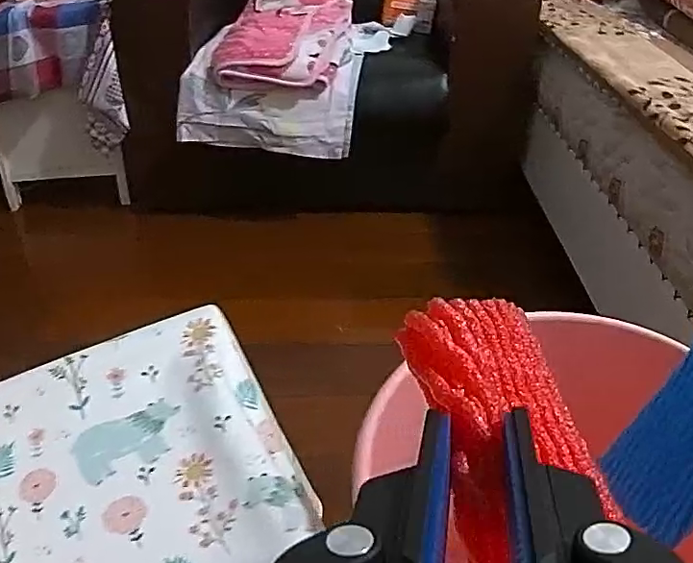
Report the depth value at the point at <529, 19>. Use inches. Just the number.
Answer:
43
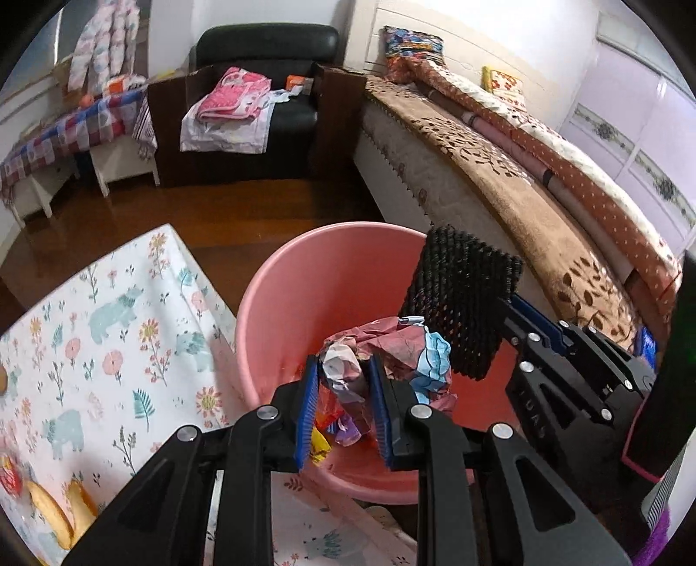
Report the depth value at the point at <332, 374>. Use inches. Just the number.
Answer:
4
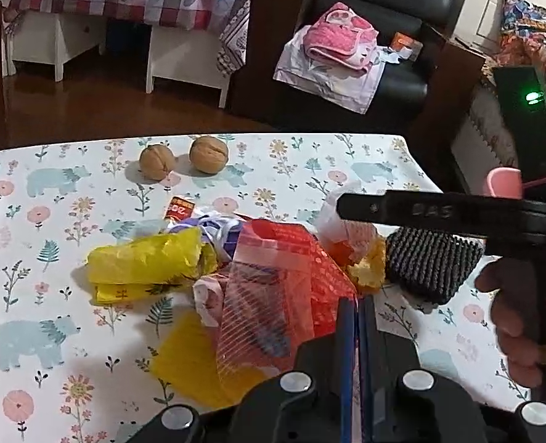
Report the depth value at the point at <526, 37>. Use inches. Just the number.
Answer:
51
